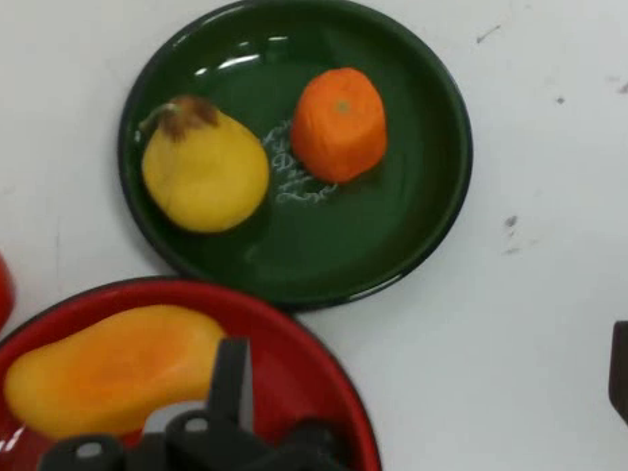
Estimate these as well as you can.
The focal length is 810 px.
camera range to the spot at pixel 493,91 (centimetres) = 57.3
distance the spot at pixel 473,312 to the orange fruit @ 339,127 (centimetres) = 14.1
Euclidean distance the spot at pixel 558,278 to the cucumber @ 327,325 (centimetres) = not visible
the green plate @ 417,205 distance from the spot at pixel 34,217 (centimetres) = 24.5
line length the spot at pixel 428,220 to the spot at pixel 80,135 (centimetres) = 23.7
